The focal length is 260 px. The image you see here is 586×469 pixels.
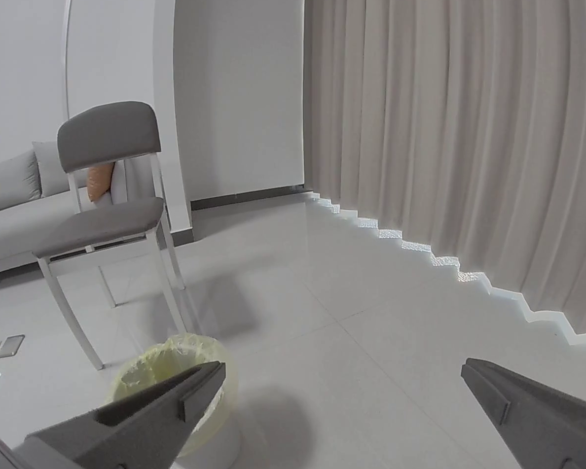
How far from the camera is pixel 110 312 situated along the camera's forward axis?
100.4 centimetres

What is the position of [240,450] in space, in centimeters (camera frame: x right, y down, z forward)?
(-14.4, 49.8, 49.3)

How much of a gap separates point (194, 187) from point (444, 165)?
1.941 m

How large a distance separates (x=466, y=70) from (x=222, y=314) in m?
1.445

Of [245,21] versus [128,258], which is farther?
[245,21]

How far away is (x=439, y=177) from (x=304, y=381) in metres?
1.092

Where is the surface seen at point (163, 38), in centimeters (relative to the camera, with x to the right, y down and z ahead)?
(-76.3, -107.0, 117.1)

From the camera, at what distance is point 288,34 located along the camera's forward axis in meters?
2.024

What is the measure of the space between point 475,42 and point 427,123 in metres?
0.449

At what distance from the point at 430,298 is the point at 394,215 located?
67.9cm

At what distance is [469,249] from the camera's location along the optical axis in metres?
0.977

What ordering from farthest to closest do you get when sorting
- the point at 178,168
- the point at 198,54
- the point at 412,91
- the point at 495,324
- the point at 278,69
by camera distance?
the point at 278,69
the point at 198,54
the point at 178,168
the point at 412,91
the point at 495,324

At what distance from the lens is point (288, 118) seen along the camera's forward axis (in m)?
2.311

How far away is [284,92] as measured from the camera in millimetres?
2215

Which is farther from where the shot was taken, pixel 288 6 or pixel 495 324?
pixel 288 6

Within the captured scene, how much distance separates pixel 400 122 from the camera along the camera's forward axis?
128.8 cm

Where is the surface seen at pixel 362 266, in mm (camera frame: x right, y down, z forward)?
(338, 155, 1221)

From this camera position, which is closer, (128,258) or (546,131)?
(546,131)

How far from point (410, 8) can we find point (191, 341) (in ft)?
5.754

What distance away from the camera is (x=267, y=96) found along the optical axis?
2.170 meters

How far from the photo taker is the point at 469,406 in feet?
1.593

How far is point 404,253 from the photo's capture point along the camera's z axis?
1.298m

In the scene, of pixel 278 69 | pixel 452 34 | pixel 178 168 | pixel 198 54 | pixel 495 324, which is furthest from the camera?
pixel 278 69
